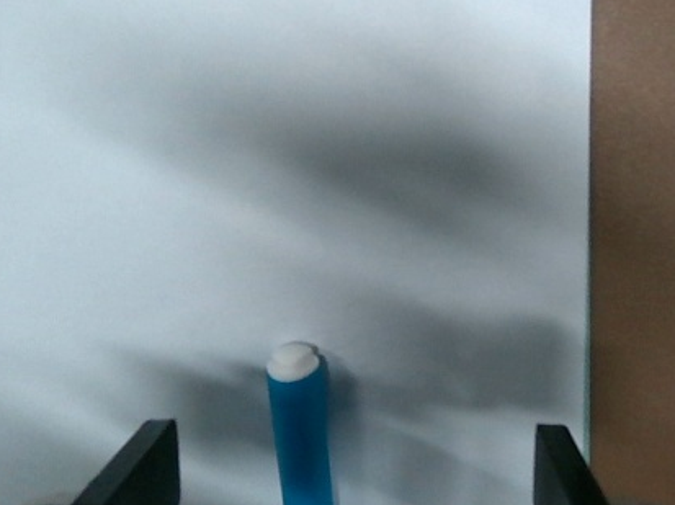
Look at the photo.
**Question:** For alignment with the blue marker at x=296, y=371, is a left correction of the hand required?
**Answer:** Yep.

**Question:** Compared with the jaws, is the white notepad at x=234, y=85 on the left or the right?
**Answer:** Left, judging by the image.

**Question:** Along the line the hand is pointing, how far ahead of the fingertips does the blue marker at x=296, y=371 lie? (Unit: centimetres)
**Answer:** The blue marker at x=296, y=371: 2.0 cm.

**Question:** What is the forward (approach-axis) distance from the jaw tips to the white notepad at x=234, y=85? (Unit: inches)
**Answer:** 0.8 in.

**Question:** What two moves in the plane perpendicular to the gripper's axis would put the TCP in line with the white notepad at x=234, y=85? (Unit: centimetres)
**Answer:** Shift 3.6 cm left and 9.3 cm up.

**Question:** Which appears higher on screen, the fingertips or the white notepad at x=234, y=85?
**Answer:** In the image, the white notepad at x=234, y=85 appears higher than the fingertips.

